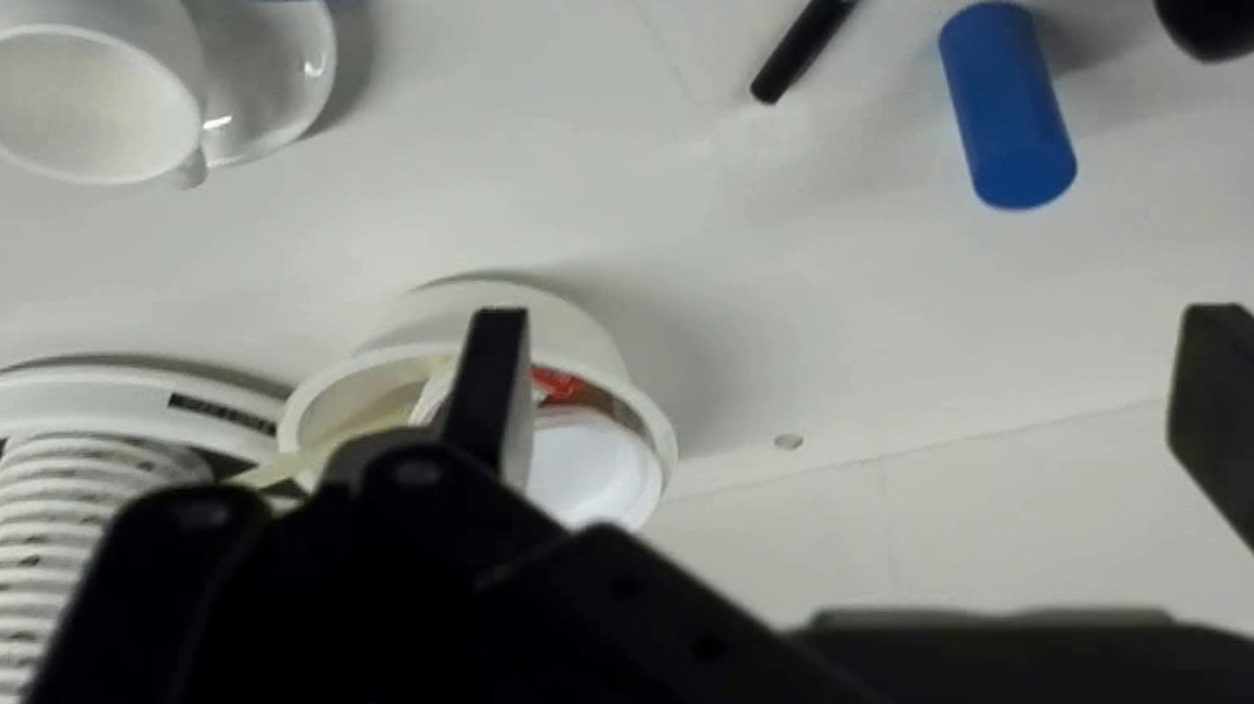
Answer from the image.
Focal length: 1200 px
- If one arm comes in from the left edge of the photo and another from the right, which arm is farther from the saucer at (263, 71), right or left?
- Right
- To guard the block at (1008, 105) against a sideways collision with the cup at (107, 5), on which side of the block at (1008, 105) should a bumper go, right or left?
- Left
